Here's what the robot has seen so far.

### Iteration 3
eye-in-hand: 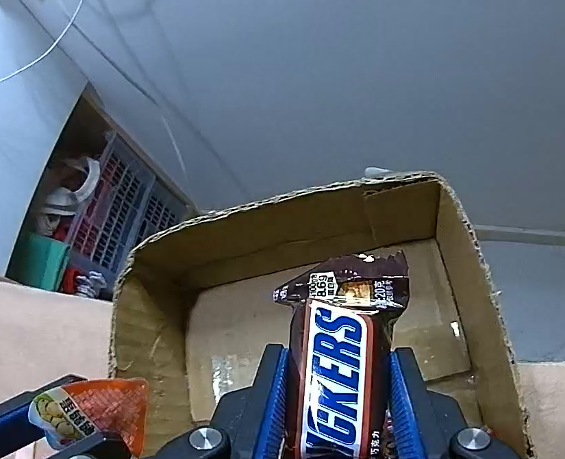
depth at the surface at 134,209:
856 mm
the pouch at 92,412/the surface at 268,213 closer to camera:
the pouch at 92,412
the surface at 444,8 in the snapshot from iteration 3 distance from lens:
401 mm
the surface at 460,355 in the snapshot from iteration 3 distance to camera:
187 mm

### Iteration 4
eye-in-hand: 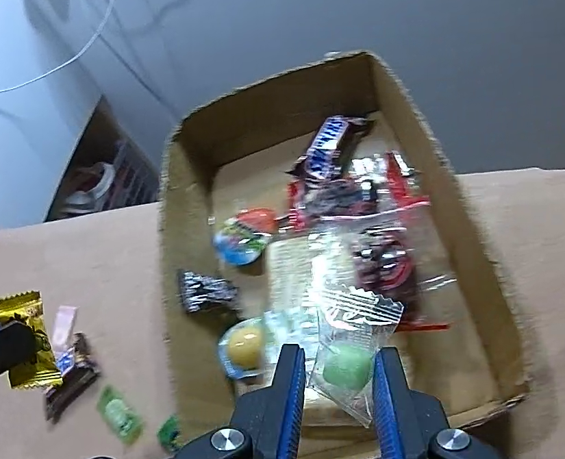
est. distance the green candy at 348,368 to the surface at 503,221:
190 mm
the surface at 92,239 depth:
376 mm
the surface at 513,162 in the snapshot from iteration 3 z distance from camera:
614 mm

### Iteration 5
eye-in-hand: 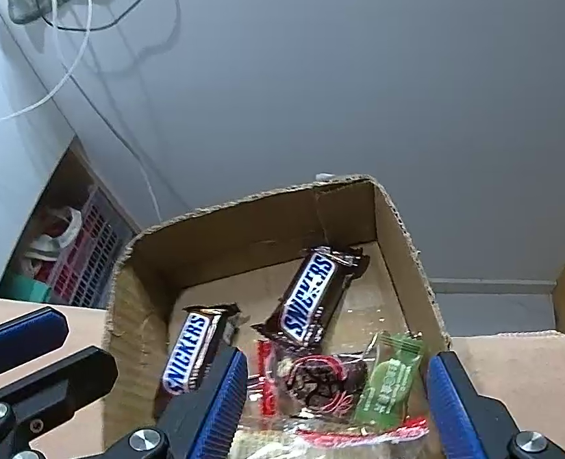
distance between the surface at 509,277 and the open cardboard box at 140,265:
848 mm
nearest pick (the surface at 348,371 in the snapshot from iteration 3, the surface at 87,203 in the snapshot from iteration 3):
the surface at 348,371 in the snapshot from iteration 3
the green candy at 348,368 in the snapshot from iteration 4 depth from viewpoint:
118 mm
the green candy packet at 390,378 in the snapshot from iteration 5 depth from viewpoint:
190 mm
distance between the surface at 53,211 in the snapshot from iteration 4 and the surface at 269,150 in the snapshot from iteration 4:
680 mm
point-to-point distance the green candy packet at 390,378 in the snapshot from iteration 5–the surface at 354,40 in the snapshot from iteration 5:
430 mm
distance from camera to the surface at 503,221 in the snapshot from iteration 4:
252 mm
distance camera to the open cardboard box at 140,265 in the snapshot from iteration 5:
258 mm
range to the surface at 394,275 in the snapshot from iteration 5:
248 mm
